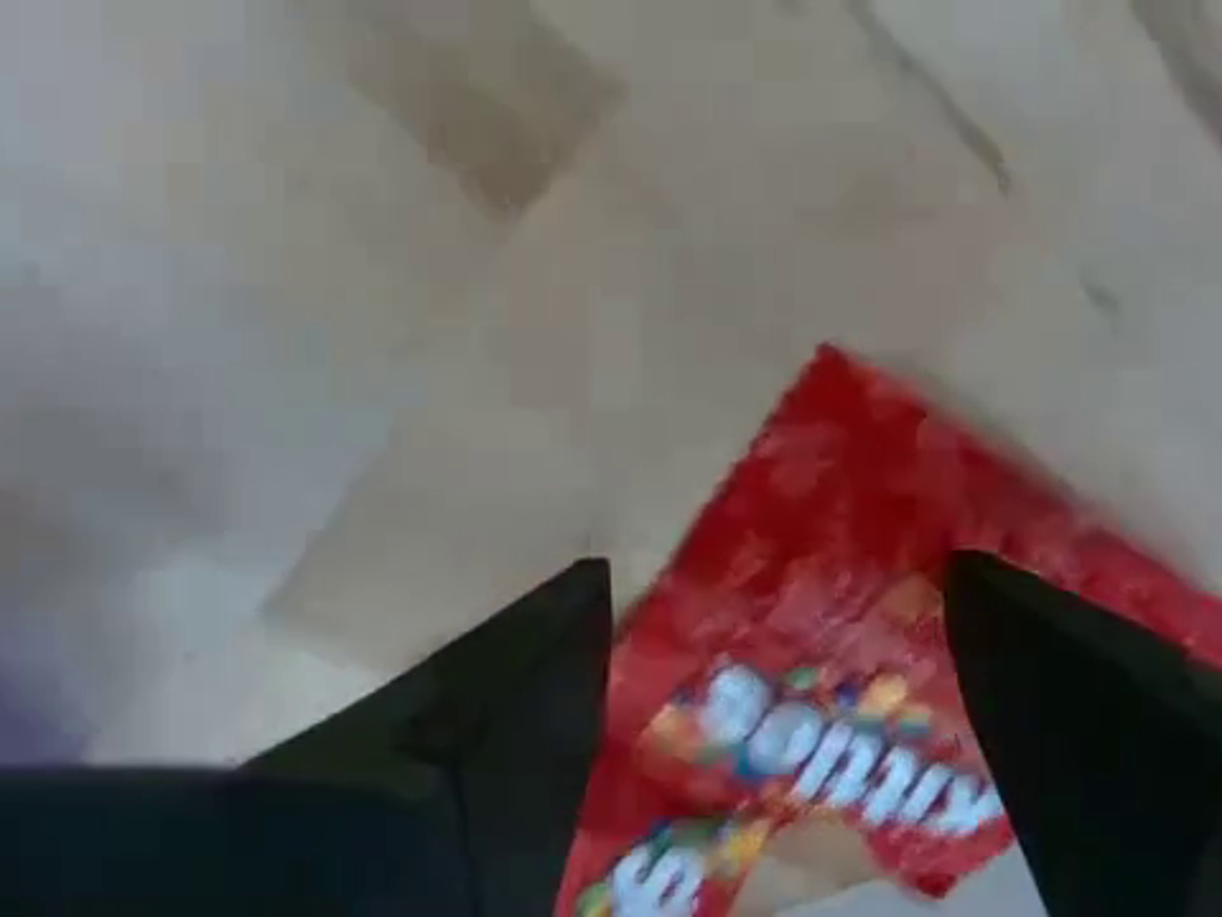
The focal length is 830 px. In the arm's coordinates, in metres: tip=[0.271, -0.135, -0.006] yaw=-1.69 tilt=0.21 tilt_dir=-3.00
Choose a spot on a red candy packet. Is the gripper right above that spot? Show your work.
Red candy packet: pixel (920, 635)
Going straight down, the gripper lands at: (787, 590)
Offset right in the image ≈ 0.020 m
Offset up in the image ≈ -0.010 m
Image right, in the arm's axes = (cos(yaw), sin(yaw)) = (cos(-1.69), sin(-1.69)) = (-0.119, -0.993)
Image up, in the arm's axes = (-sin(yaw), cos(yaw)) = (0.993, -0.119)
Move = offset right × image right + offset up × image up = 0.020 × (-0.119, -0.993) + (-0.010) × (0.993, -0.119) = (-0.012, -0.019) m
New position = tip + move = (0.271, -0.135) + (-0.012, -0.019) = (0.259, -0.154) m
Length of the move = √((-0.012)² + (-0.019)²) = 0.022 m
Lined up (within 0.02 m)? 0.022 ≥ 0.02, so no
